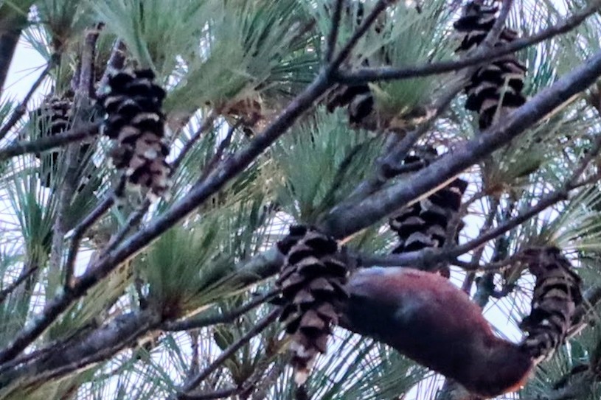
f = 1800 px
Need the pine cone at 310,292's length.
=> roughly 0.10m
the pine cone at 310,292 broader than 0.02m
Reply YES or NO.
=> YES
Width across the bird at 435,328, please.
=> roughly 0.06m
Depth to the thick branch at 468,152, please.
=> roughly 1.29m
